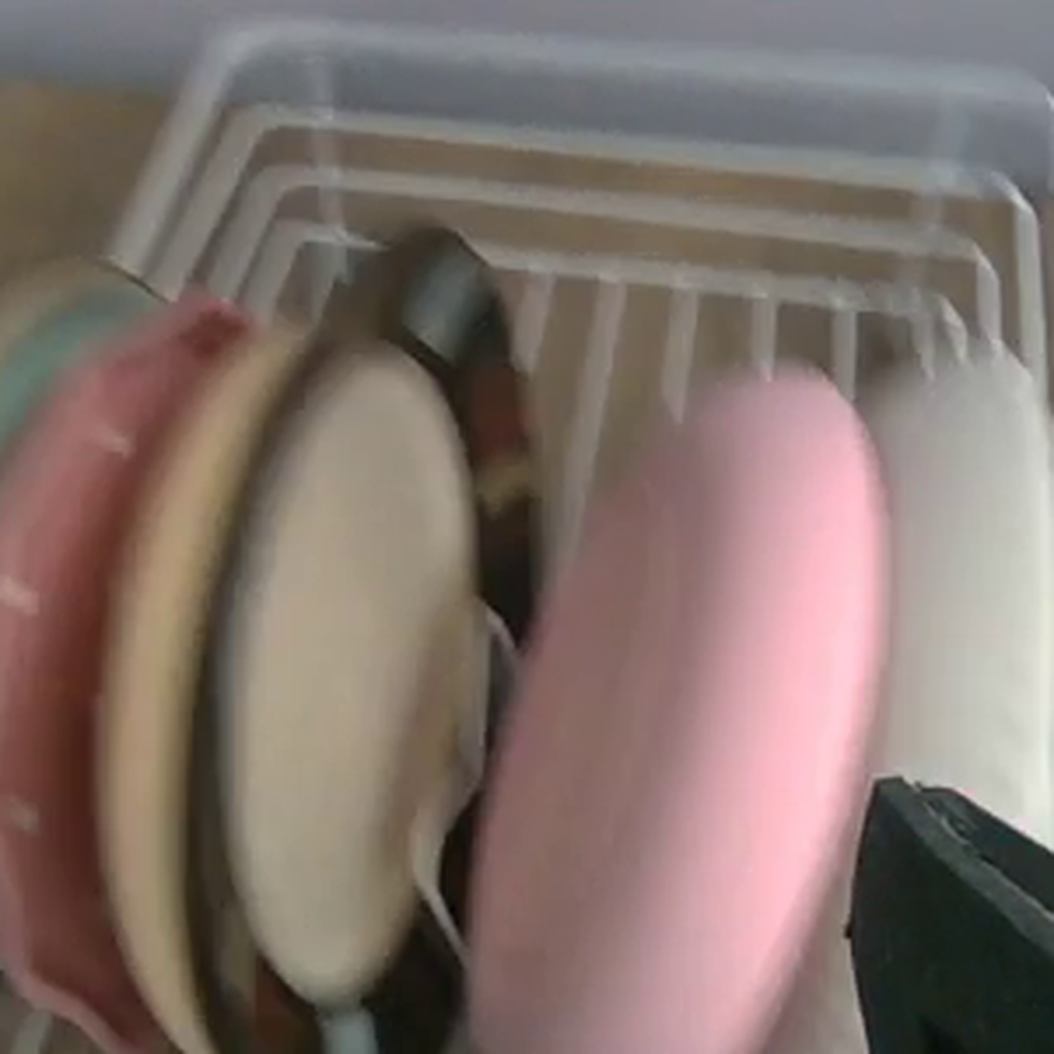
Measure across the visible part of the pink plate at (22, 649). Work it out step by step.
True span ≈ 14.7 cm
Opposite edges: (28, 998), (112, 345)
Apparent span = √((112 - 28)² + (998 - 345)²) = 658 px
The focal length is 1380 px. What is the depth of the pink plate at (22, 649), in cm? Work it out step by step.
Distance = focal length · true span / apparent span = 1380 · 14.7 / 658 = 30.8 cm
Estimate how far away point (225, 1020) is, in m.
0.273
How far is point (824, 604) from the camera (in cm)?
26.0
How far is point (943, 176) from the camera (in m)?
0.614
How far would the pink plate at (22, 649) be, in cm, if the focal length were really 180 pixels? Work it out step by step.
Distance = focal length · true span / apparent span = 180 · 14.7 / 658 = 4.0 cm
